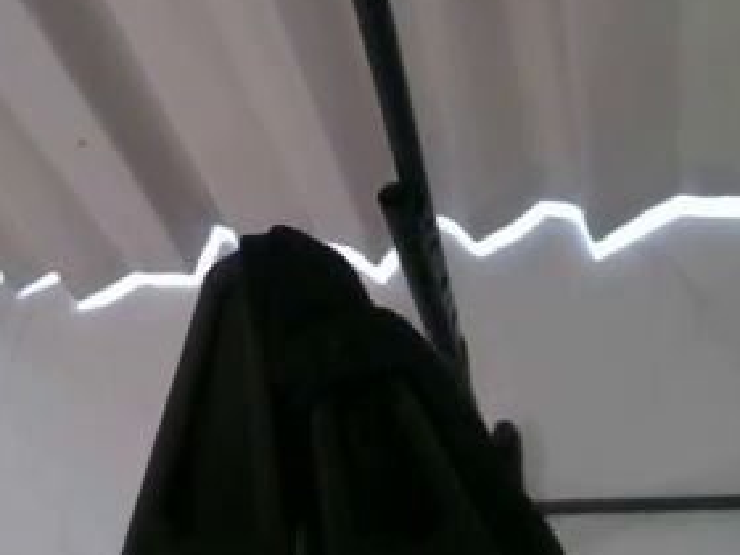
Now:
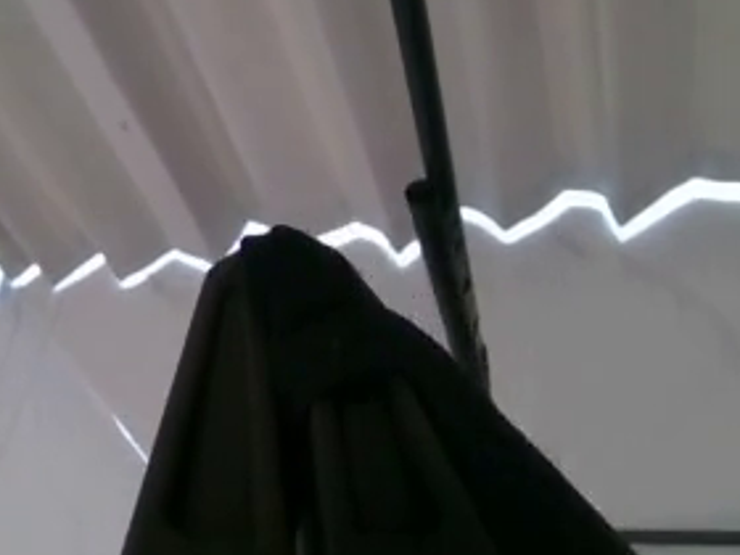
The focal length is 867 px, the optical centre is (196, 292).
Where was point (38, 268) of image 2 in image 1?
[1, 276]
